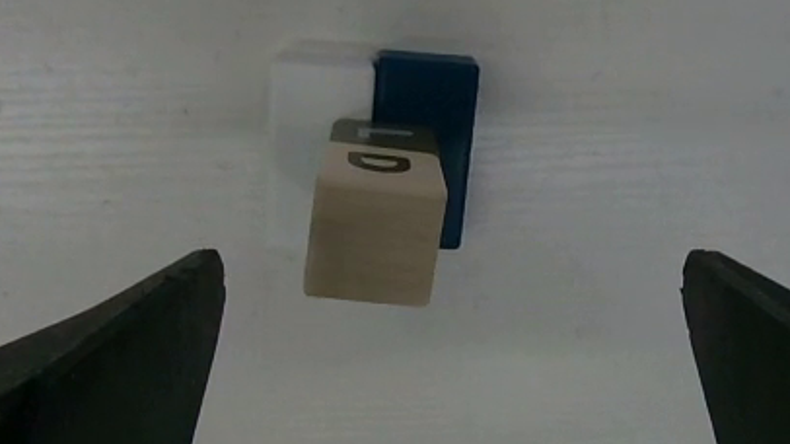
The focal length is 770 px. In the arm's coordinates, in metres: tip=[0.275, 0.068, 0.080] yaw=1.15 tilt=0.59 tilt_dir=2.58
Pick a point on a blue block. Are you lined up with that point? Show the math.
Blue block: pixel (430, 90)
Going straight down, the gripper lands at: (451, 216)
Error right in the image ≈ -0.002 m
Error up in the image ≈ 0.016 m
Image right, in the arm's axes = (cos(yaw), sin(yaw)) = (cos(1.15), sin(1.15)) = (0.408, 0.913)
Image up, in the arm's axes = (-sin(yaw), cos(yaw)) = (-0.913, 0.408)
Move = error right × image right + error up × image up = -0.002 × (0.408, 0.913) + 0.016 × (-0.913, 0.408) = (-0.015, 0.005) m
Goal = tip + move = (0.275, 0.068) + (-0.015, 0.005) = (0.260, 0.073) m
Length of the move = √((-0.015)² + 0.005²) = 0.016 m
Lined up (within 0.02 m)? 0.016 < 0.02, so yes
